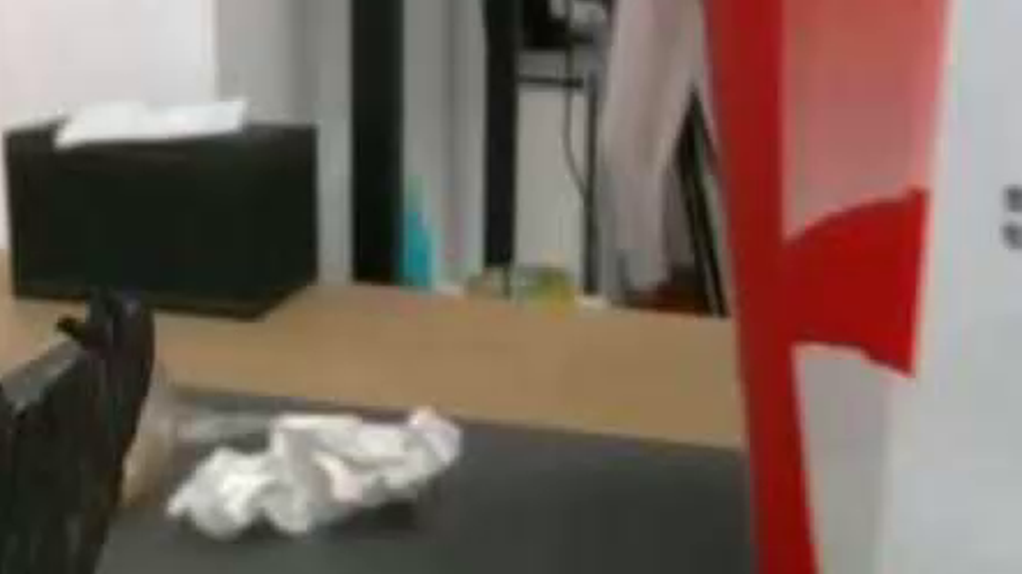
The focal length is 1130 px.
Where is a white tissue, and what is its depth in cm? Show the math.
Position in the image: (324, 471)
Opposite edges: (185, 481), (450, 465)
Size in pixels = sqrt((450 - 185)^2 + (481 - 465)^2) = 265 px
Real size ≈ 12.5 cm
Depth = focal length * real size / size in pixels = 1130 * 12.5 / 265 = 53.3 cm
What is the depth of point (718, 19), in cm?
29.4
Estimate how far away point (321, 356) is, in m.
0.735
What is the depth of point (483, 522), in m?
0.526
